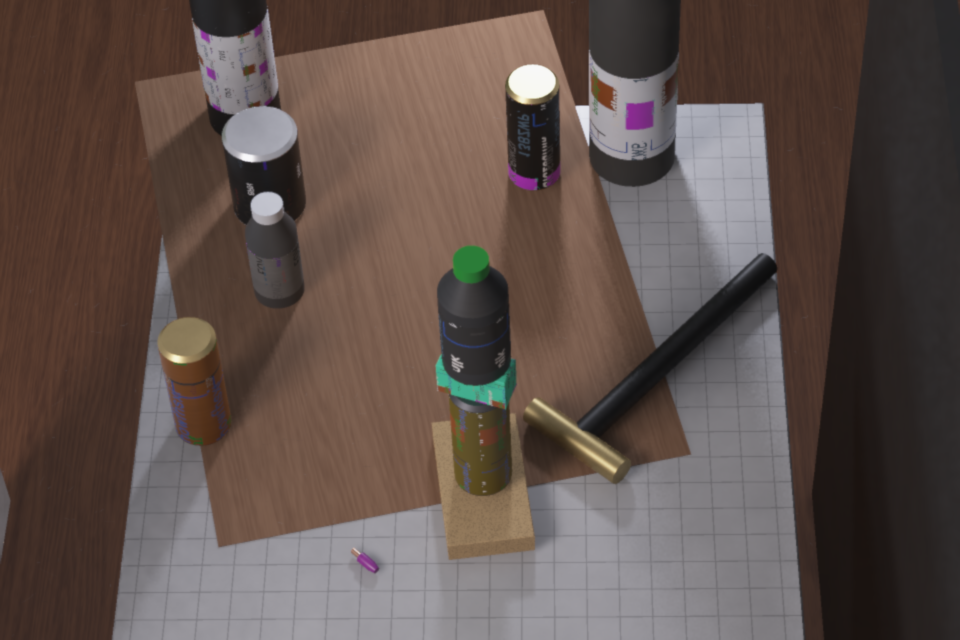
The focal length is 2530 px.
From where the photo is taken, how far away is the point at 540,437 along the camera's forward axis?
2.368 m

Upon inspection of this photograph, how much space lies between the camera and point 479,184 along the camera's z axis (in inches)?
101.25

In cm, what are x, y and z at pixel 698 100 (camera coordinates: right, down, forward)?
(31.4, -31.6, 363.4)

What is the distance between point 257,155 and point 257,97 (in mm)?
140

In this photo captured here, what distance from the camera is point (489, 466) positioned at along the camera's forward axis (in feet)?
7.415

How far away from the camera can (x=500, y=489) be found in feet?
7.530

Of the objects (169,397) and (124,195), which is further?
(124,195)

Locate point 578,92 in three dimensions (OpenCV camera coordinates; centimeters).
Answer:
(14.2, -32.9, 365.3)

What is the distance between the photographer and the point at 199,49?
8.348 feet

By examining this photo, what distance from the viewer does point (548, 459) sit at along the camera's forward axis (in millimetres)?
2351

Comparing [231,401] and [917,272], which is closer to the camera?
[917,272]

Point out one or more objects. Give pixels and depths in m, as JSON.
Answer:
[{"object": "bottle", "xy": [474, 319], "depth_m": 2.093}, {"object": "can", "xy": [194, 381], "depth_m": 2.294}]

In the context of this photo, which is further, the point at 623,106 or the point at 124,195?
the point at 124,195

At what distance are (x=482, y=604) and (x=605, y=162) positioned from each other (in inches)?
20.56

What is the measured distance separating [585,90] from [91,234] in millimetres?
738

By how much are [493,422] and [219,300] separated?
398mm

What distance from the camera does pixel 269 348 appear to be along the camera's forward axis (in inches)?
96.31

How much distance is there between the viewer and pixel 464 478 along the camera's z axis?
2.282m
